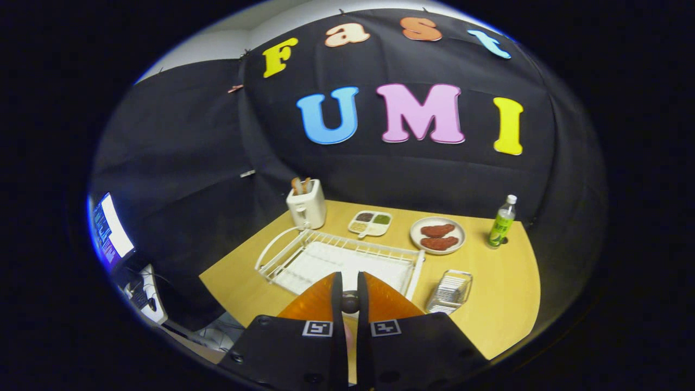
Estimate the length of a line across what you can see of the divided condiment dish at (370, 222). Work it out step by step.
Real span ≈ 16.3 cm
Opposite edges: (348, 224), (389, 224)
Span in pixels = 389 - 348 = 41 px
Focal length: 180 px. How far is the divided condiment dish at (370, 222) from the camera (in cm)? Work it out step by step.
Distance from the camera = focal length * real span / span in pixels = 180 * 16.3 / 41 = 71.6 cm
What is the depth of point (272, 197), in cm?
109.3
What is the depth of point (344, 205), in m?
0.90
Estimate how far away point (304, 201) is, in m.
0.64
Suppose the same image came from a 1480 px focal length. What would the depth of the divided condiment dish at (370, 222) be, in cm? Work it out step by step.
Distance from the camera = focal length * real span / span in pixels = 1480 * 16.3 / 41 = 588.4 cm
